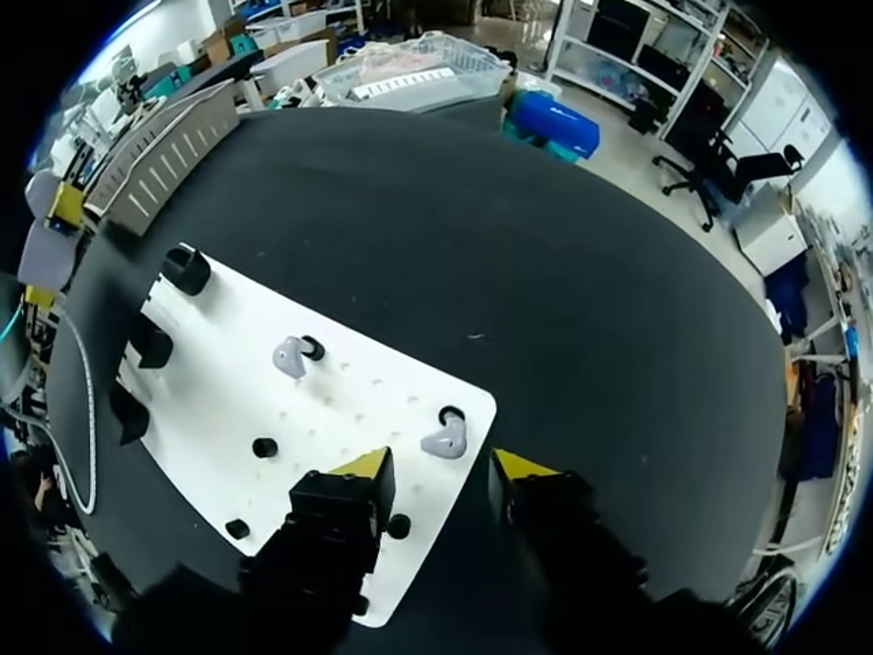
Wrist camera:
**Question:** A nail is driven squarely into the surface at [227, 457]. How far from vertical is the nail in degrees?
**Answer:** 0

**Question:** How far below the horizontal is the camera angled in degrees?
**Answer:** 70

